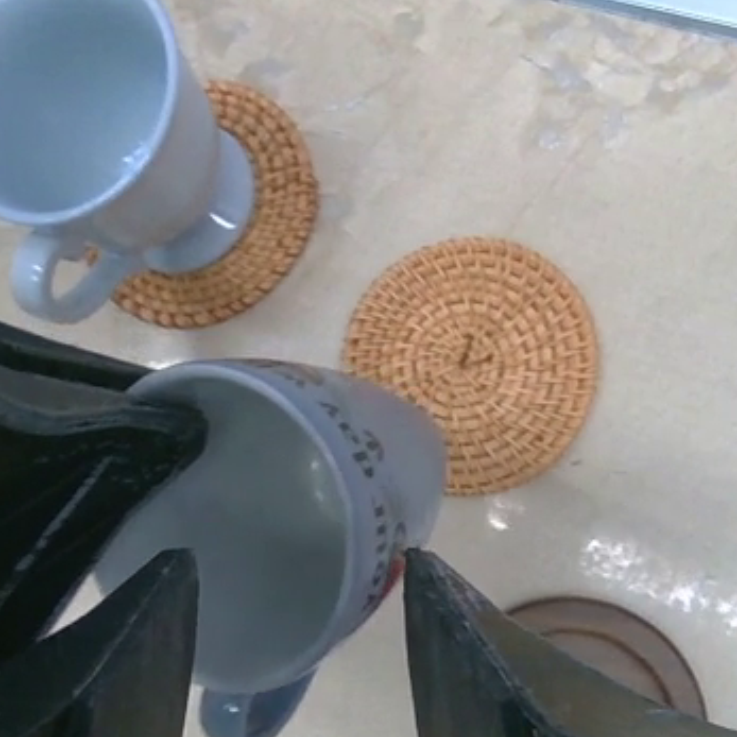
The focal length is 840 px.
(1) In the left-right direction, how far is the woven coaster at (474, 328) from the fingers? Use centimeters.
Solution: right 6.5 cm
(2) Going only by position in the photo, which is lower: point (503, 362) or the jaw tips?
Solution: the jaw tips
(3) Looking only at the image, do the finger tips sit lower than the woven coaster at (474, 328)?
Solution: yes
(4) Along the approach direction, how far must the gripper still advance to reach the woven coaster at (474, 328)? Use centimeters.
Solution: approx. 16.3 cm
